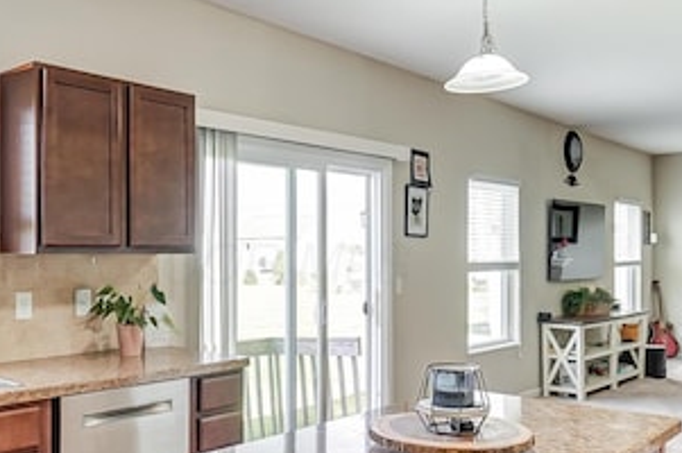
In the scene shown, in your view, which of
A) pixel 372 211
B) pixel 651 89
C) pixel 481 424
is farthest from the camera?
pixel 651 89

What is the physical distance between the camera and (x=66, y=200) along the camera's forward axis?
2.86 m

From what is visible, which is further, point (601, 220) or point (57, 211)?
point (601, 220)

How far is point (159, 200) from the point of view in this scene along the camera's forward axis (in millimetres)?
3238

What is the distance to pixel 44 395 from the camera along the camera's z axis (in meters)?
2.43

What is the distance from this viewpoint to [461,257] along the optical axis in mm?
5961

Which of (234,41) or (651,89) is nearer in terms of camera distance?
(234,41)

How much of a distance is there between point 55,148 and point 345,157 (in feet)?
7.48

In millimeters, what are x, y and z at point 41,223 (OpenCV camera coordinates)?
(-1150, -13, 2781)

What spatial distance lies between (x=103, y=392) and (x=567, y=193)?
6152 millimetres

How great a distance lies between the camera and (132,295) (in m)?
3.45

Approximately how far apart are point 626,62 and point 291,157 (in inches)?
100

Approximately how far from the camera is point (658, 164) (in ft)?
34.0

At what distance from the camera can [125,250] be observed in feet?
10.2

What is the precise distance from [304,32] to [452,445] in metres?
3.37

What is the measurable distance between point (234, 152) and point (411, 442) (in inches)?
102

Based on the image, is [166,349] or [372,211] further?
[372,211]

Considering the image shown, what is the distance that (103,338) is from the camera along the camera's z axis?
10.9 feet

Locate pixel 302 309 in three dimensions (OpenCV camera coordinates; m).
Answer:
(-0.24, 0.49, 4.43)

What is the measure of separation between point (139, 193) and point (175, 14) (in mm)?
1126

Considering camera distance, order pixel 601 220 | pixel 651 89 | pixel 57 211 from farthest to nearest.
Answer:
pixel 601 220 > pixel 651 89 > pixel 57 211

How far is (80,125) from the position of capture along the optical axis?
2.92m

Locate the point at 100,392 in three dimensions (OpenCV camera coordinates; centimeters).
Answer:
(-87, 60, 261)
